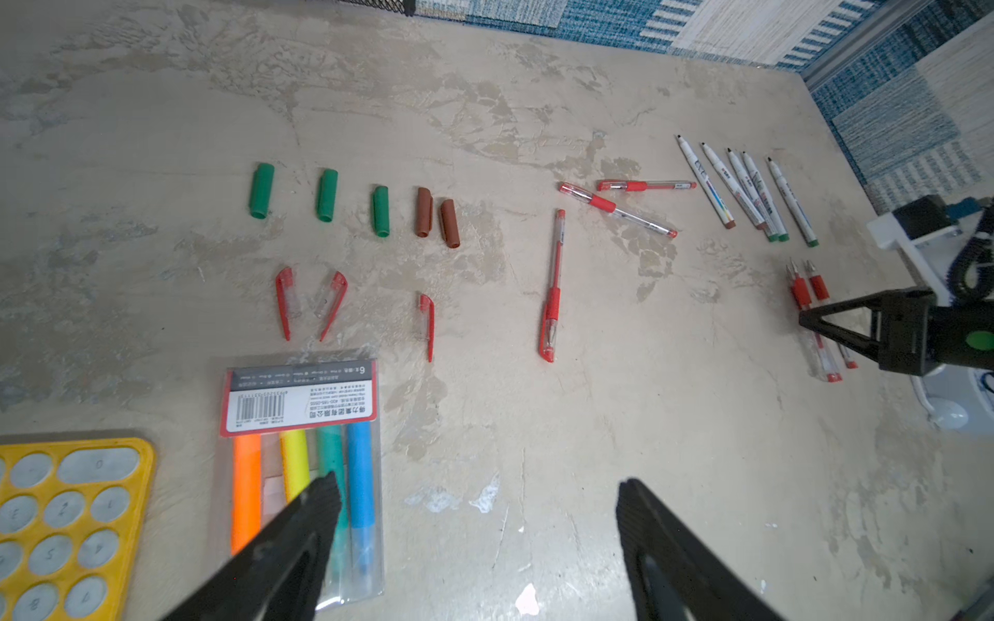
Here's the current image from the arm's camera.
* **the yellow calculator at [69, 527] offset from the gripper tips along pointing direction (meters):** 0.05
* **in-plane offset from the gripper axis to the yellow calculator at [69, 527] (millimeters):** 215 to the left, then 93 down
